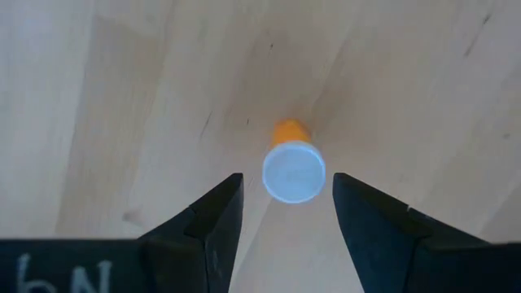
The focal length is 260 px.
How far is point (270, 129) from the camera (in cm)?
16.1
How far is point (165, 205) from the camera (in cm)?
18.1
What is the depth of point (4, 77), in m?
0.163
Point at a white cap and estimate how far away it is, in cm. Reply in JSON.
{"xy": [294, 168], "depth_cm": 10.4}
